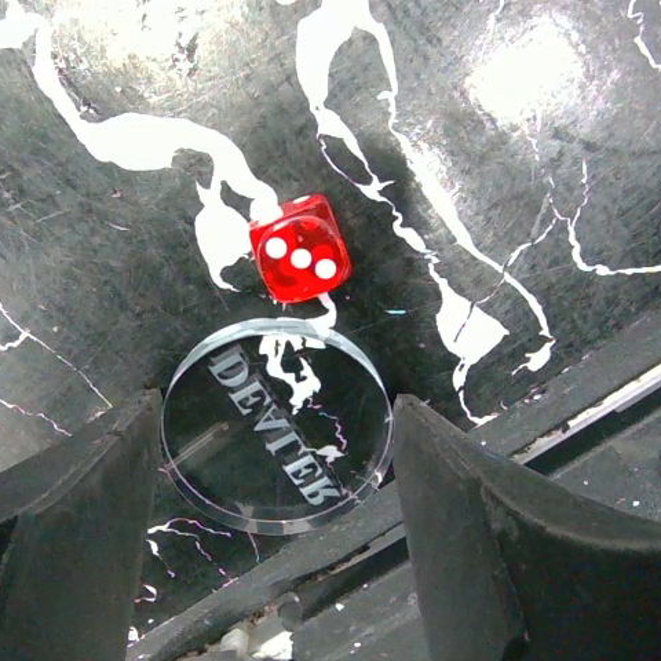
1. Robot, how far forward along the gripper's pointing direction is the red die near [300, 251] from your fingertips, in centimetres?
0.6 cm
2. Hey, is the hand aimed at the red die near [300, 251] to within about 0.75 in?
no
